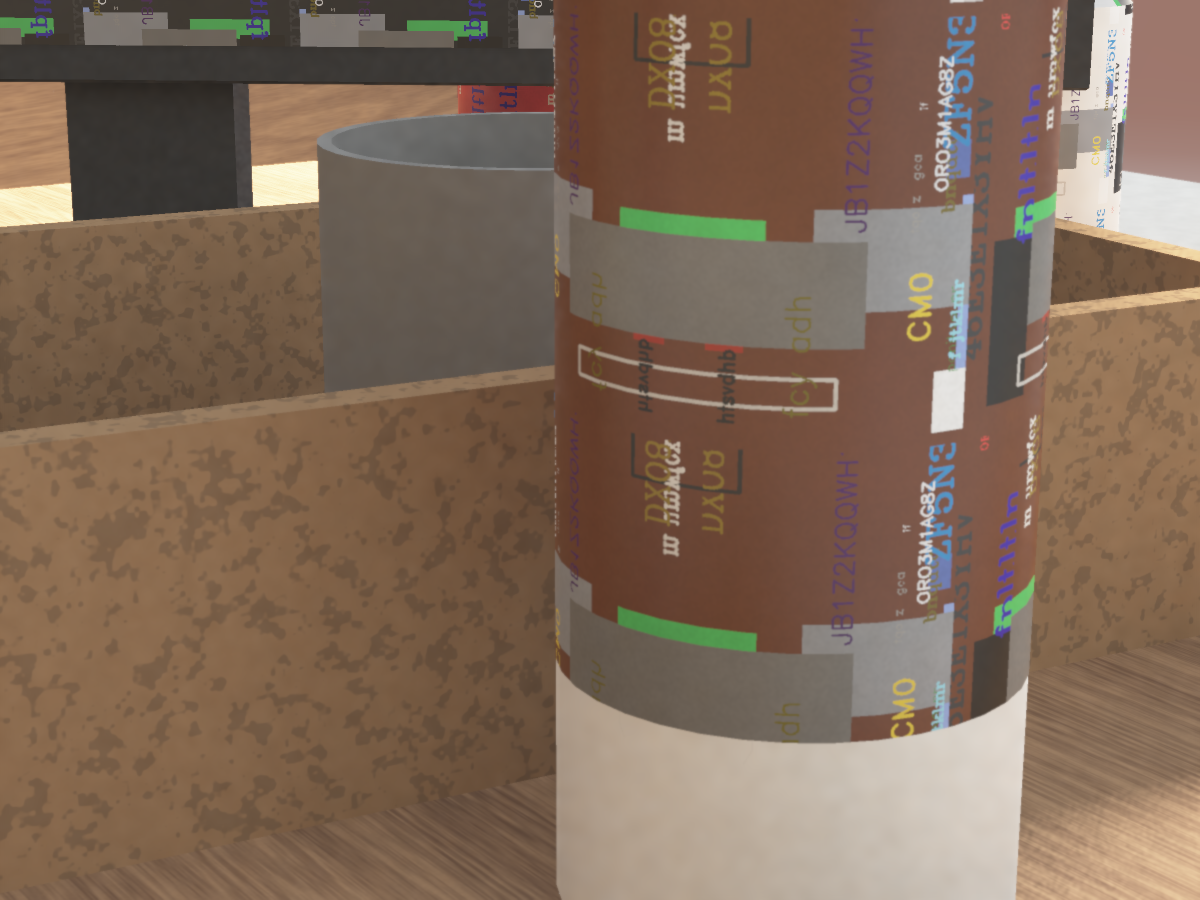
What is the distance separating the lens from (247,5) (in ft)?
2.319

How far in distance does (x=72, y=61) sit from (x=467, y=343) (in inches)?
12.83

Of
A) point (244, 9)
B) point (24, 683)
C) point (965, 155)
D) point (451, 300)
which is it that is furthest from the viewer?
point (244, 9)

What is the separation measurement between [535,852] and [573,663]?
0.165 feet

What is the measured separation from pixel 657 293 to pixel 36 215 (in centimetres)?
74.1

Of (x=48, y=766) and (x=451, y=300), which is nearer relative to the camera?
(x=48, y=766)

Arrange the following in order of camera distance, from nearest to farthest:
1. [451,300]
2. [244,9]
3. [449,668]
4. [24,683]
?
[24,683]
[449,668]
[451,300]
[244,9]

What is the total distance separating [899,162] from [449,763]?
0.152 meters

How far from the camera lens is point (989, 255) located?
315 millimetres

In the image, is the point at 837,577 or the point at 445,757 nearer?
the point at 837,577

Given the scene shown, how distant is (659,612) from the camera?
1.076 feet

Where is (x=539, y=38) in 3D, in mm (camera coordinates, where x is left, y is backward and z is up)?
(19, -705, 130)

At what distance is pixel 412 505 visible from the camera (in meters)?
0.386

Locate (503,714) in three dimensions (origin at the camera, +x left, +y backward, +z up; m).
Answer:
(0.017, -0.405, -0.048)

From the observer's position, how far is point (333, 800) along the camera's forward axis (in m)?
0.392

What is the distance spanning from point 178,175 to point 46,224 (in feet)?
0.628

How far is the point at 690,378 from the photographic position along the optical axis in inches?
12.44

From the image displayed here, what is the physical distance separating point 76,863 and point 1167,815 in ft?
0.620

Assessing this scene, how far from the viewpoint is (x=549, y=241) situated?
43.3cm

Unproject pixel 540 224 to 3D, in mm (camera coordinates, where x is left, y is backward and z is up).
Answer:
(11, -432, 44)

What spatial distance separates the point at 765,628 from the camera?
322mm

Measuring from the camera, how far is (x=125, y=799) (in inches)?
14.70
